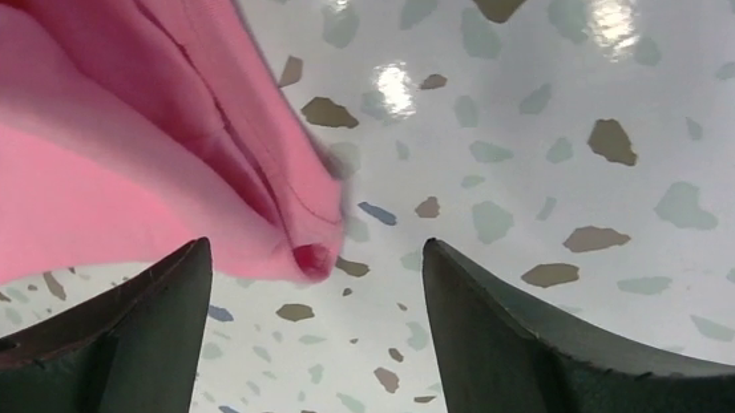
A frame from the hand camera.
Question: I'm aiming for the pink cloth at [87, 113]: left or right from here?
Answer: left

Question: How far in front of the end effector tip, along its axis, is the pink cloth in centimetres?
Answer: 3.7

